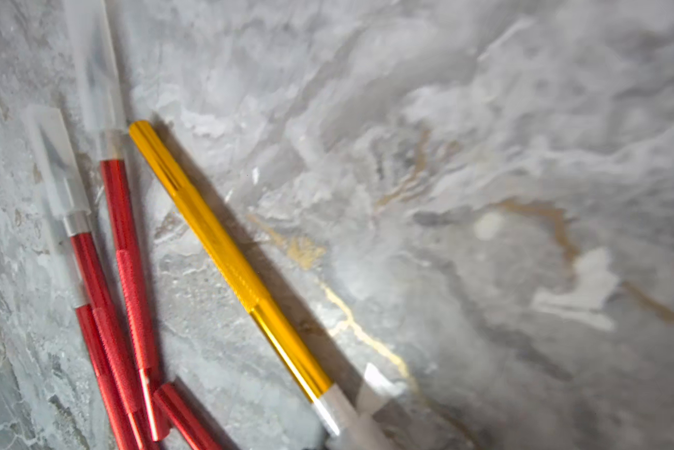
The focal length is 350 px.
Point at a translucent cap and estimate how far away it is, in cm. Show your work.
Position in the image: (86, 16)
Opposite edges: (73, 58), (113, 51)
Span in the image = √((113 − 73)² + (58 − 51)²) = 41 px
Physical span ≈ 1.3 cm
Distance from the camera = focal length × physical span ÷ span in the image = 350 × 1.3 ÷ 41 = 11.1 cm
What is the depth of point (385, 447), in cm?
8.5
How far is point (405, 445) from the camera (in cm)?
8.4
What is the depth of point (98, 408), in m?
0.162
